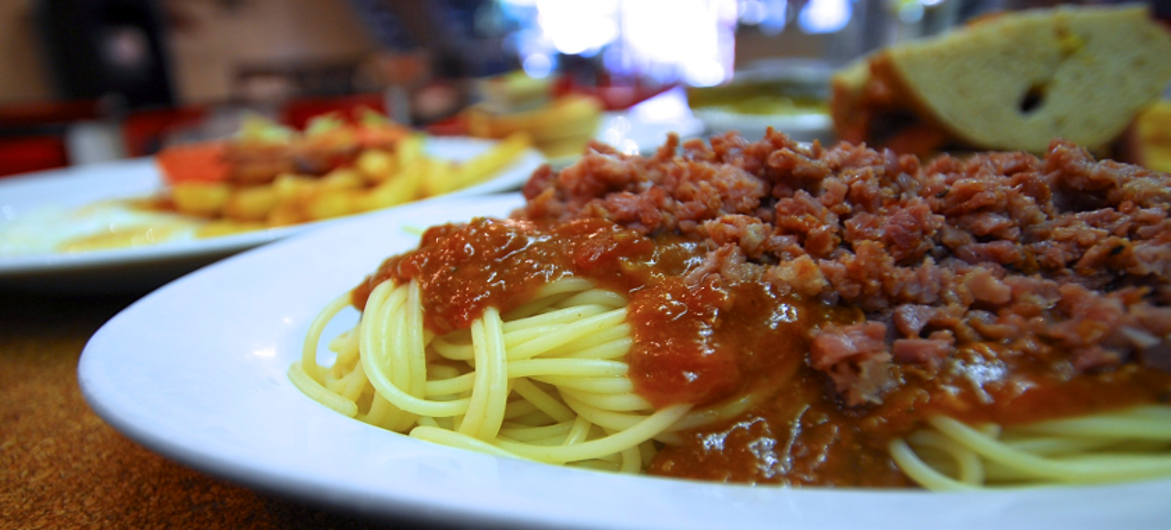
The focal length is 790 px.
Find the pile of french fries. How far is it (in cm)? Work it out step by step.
Pixel: (340, 186)
Edge pixels: (179, 211), (530, 144)
Span in the image = sqrt((530 - 179)^2 + (211 - 144)^2) = 357 px
Actual span ≈ 15.6 cm
Depth = focal length * actual span / span in the image = 790 * 15.6 / 357 = 34.5 cm
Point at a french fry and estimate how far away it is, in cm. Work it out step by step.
Pixel: (490, 161)
Edge pixels: (448, 187), (529, 137)
Span in the image = sqrt((529 - 448)^2 + (187 - 137)^2) = 95 px
Actual span ≈ 4.3 cm
Depth = focal length * actual span / span in the image = 790 * 4.3 / 95 = 35.8 cm
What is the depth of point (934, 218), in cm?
17.2
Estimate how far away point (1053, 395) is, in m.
0.155
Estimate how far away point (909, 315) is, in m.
0.164
